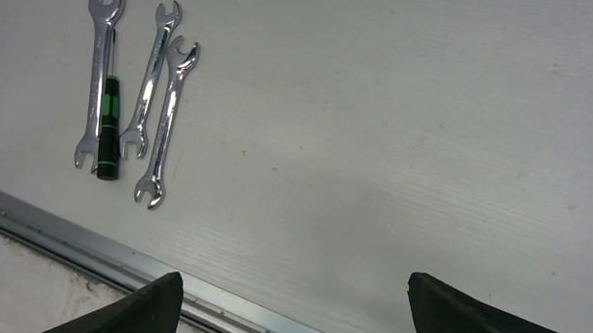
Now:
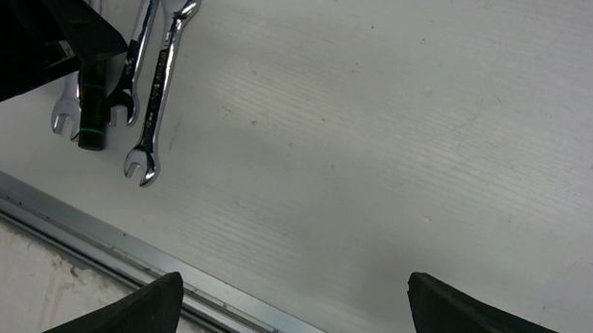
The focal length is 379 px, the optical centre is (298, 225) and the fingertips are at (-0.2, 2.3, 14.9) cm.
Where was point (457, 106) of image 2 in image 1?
[408, 132]
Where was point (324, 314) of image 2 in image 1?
[309, 313]
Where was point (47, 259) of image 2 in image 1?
[65, 277]
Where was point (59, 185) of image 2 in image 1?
[78, 212]
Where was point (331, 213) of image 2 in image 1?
[311, 224]
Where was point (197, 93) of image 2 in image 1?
[196, 130]
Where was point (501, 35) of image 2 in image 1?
[439, 75]
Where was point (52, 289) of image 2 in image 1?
[69, 303]
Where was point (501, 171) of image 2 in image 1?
[447, 182]
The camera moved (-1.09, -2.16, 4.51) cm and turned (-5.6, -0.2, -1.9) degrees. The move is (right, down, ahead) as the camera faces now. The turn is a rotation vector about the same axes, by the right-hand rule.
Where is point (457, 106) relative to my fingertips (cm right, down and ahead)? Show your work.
Match in image 1: (408, 132)
Lens distortion: small
Corrected for the turn = (408, 132) rotated by (5.6, 0.2, 1.9) degrees = (416, 95)
Disparity in x = 416 - 457 = -41 px
Pixels from centre = 416 - 298 = 118 px
Depth = (focal length · move right - pixels from centre · move ahead) / disparity = (379 · (-1.09) - 118 · 4.51) / (-41) = (-413.11 - 532.18) / (-41) = -945.29 / (-41) = 23.1 cm
Right of the camera = (x - centre x) · depth / focal length = (457 - 298) · 23.1 / 379 = 9.7 cm
Down from the camera = (y - centre y) · depth / focal length = (106 - 225) · 23.1 / 379 = -7.3 cm
Offset = (right, down, depth) - fingertips = (9.7, -7.3, 23.1) - (-0.2, 2.3, 14.9) = (9.9, -9.6, 8.2) cm
Would the fingertips close on that exact spot? no
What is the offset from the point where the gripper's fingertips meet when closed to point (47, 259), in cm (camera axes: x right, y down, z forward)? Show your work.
Match in image 1: (65, 277)
Lens distortion: small
Corrected for the turn = (65, 277) rotated by (5.6, 0.2, 1.9) degrees = (68, 232)
Disparity in y = 232 - 259 = -27 px
Pixels from centre = 232 - 225 = 7 px
Depth = (focal length · move down - pixels from centre · move ahead) / disparity = (379 · (-2.16) - 7 · 4.51) / (-27) = (-818.64 - 31.57) / (-27) = -850.21 / (-27) = 31.5 cm
Right of the camera ≈ -21.2 cm
Down from the camera ≈ 2.9 cm
Offset = (right, down, depth) - fingertips = (-21.2, 2.9, 31.5) - (-0.2, 2.3, 14.9) = (-21.0, 0.6, 16.6) cm
Would the fingertips close on that exact spot? no
